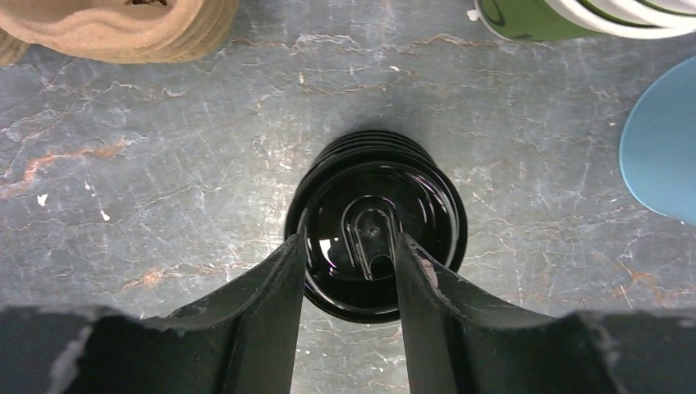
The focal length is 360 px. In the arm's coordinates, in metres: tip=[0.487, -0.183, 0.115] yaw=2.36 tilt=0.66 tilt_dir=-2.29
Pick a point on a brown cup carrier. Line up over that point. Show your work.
Brown cup carrier: pixel (107, 30)
Spot straight below the gripper: (352, 224)
Error right in the picture ≈ -0.102 m
Error up in the picture ≈ 0.087 m
Picture right, in the arm's axes = (cos(yaw), sin(yaw)) = (cos(2.36), sin(2.36)) = (-0.710, 0.704)
Picture up, in the arm's axes = (-sin(yaw), cos(yaw)) = (-0.704, -0.710)
Move = error right × picture right + error up × picture up = -0.102 × (-0.710, 0.704) + 0.087 × (-0.704, -0.710) = (0.011, -0.134) m
Goal = tip + move = (0.487, -0.183) + (0.011, -0.134) = (0.498, -0.317) m
Distance to move = √(0.011² + (-0.134)²) = 0.134 m
Lined up to begin with (within 0.02 m)? 0.134 ≥ 0.02, so no
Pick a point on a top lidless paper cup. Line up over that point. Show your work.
Top lidless paper cup: pixel (520, 20)
Spot straight below the gripper: (352, 224)
Error right in the picture ≈ 0.076 m
Error up in the picture ≈ 0.094 m
Picture right, in the arm's axes = (cos(yaw), sin(yaw)) = (cos(2.36), sin(2.36)) = (-0.710, 0.704)
Picture up, in the arm's axes = (-sin(yaw), cos(yaw)) = (-0.704, -0.710)
Move = error right × picture right + error up × picture up = 0.076 × (-0.710, 0.704) + 0.094 × (-0.704, -0.710) = (-0.120, -0.013) m
Goal = tip + move = (0.487, -0.183) + (-0.120, -0.013) = (0.367, -0.196) m
Distance to move = √((-0.120)² + (-0.013)²) = 0.121 m
Lined up to begin with (within 0.02 m)? 0.121 ≥ 0.02, so no
